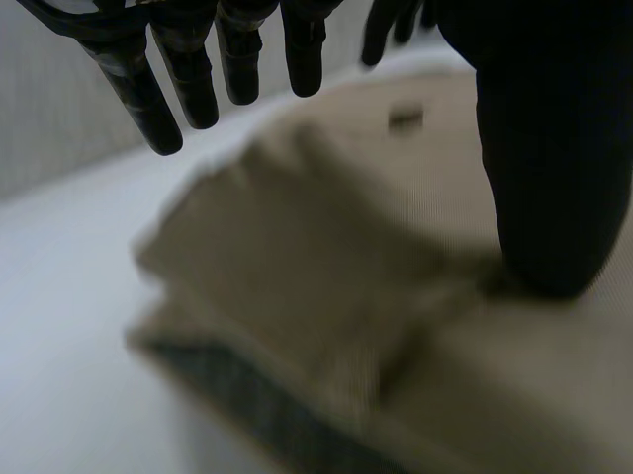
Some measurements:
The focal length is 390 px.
- foreground pick, the point at (x=44, y=344) vs the point at (x=108, y=436): point at (x=108, y=436)
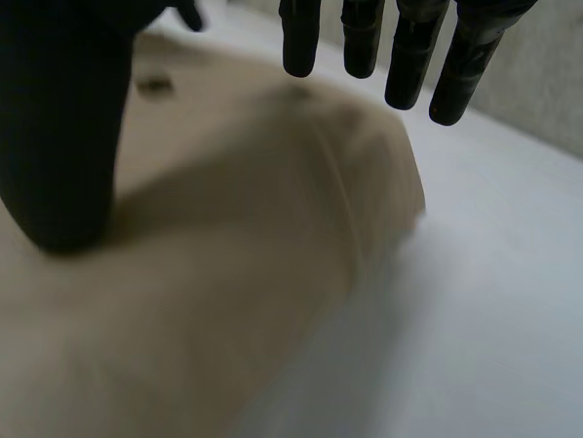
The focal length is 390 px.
- foreground pick, the point at (x=259, y=9) vs the point at (x=519, y=424): point at (x=519, y=424)
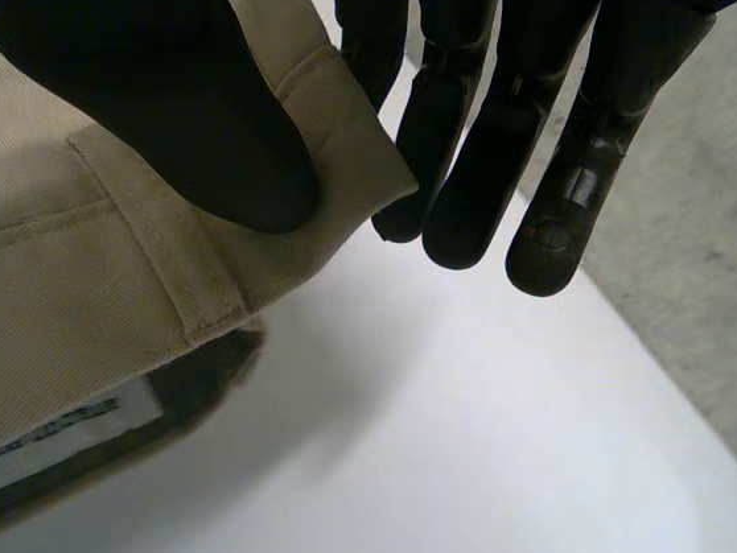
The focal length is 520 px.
- foreground pick, the point at (x=267, y=438) vs the point at (x=675, y=491): point at (x=267, y=438)
